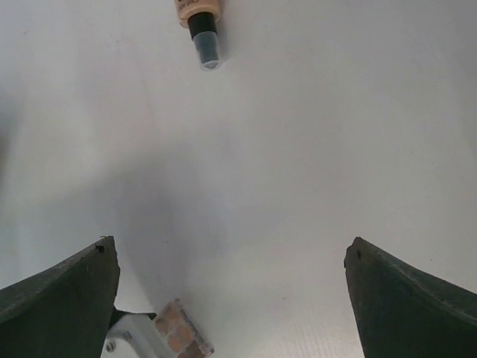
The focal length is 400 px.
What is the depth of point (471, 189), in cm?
25.2
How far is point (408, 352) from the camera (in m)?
0.096
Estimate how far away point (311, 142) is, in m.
0.309
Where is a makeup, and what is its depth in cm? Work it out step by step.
Position in the image: (196, 0)
Endpoints: (183, 25), (219, 17)
Span in pixels = sqrt((219 - 183)^2 + (25 - 17)^2) = 37 px
Real span: about 3.2 cm
Distance from the camera = focal length * real span / span in pixels = 400 * 3.2 / 37 = 34.6 cm
